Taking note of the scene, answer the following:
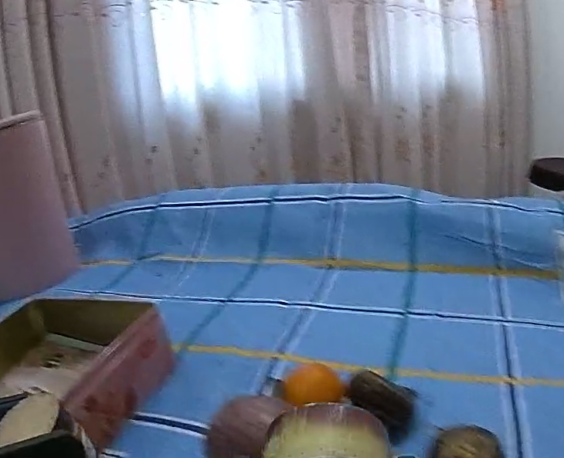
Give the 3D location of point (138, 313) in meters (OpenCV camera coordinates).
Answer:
(-0.104, 0.057, 0.328)

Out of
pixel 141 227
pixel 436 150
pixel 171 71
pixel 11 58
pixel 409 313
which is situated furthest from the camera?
pixel 436 150

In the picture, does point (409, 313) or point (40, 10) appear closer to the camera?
point (409, 313)

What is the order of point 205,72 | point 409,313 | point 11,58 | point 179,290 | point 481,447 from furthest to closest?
point 205,72 > point 11,58 > point 179,290 > point 409,313 > point 481,447

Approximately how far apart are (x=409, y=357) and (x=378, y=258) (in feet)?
0.507

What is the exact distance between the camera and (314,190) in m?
0.516

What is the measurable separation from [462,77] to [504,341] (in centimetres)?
195.2

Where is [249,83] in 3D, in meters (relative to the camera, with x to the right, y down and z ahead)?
(-0.101, -0.444, 1.384)

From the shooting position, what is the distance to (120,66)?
3.786 ft

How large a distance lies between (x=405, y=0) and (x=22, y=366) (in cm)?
180.9

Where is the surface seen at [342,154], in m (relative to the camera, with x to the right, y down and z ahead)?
(0.192, -0.246, 1.536)

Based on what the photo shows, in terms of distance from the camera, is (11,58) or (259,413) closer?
(259,413)

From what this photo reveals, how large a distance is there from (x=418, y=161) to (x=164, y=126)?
3.425ft

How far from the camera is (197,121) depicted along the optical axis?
1325mm

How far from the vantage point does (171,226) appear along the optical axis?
1.824ft

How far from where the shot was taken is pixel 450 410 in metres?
0.237

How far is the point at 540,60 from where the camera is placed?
2157mm

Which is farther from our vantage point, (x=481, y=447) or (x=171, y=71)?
(x=171, y=71)

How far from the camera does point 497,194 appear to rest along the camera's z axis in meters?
2.189

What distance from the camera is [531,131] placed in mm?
2280

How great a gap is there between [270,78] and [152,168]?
472 millimetres

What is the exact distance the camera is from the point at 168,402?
282mm

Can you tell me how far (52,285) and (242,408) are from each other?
429 millimetres
